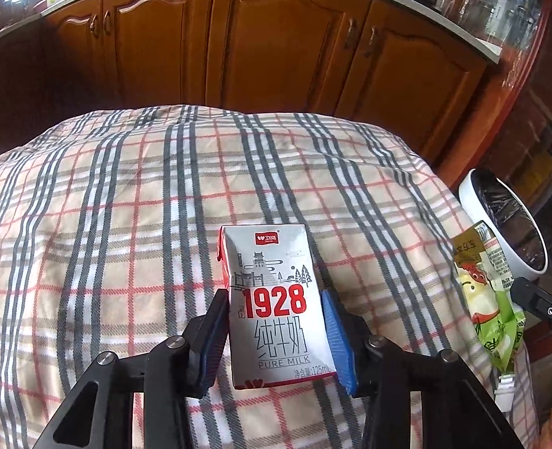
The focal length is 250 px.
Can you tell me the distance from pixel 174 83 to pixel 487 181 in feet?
3.10

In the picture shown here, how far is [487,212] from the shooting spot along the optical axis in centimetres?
22.9

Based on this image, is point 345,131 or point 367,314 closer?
point 367,314

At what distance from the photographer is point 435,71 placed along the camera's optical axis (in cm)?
58.1

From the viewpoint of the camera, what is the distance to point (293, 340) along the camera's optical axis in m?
0.10

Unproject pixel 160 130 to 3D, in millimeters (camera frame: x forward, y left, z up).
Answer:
(252, 131, 107)

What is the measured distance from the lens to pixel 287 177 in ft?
0.76

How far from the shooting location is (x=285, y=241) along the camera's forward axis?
0.13 meters

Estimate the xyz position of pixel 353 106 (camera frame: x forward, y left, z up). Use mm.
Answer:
(755, -259, 398)

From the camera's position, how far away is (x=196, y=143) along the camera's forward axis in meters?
0.24

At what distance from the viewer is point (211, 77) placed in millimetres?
738

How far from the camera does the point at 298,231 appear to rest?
133 mm

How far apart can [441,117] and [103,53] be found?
4.240 ft

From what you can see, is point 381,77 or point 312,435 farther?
point 381,77

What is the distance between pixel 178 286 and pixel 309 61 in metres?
0.76

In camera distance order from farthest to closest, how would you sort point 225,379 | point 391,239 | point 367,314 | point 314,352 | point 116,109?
1. point 116,109
2. point 391,239
3. point 367,314
4. point 225,379
5. point 314,352

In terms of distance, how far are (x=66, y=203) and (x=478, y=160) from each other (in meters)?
1.02

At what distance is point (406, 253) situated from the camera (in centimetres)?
19.7

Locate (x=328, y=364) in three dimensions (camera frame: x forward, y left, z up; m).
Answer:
(0.097, -0.023, -0.061)

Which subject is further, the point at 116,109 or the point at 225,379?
the point at 116,109

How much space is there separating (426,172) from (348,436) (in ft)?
0.95

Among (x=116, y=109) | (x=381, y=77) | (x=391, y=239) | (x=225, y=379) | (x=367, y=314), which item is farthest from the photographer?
(x=116, y=109)

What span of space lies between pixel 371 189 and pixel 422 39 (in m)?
0.69
